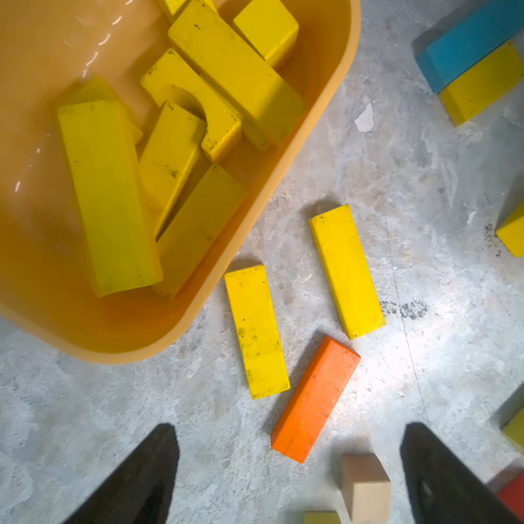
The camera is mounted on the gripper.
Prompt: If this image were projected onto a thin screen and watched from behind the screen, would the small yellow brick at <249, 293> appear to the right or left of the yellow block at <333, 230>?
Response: right

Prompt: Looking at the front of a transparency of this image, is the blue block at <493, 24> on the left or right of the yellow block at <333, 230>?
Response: right

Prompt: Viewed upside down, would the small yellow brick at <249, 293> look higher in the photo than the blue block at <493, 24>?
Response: yes

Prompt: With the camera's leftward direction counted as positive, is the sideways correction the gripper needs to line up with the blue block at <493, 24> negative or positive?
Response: negative

